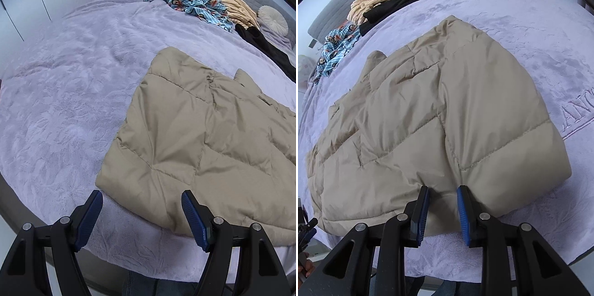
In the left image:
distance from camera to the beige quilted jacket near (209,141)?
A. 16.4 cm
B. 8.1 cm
A
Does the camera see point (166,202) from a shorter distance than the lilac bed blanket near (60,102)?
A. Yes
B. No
A
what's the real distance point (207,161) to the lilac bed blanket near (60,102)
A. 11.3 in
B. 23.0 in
A
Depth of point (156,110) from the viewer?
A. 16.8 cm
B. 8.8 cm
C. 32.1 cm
A
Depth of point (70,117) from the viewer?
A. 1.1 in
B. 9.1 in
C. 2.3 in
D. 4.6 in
B
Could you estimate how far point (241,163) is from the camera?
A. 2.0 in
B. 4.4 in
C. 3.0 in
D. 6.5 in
D
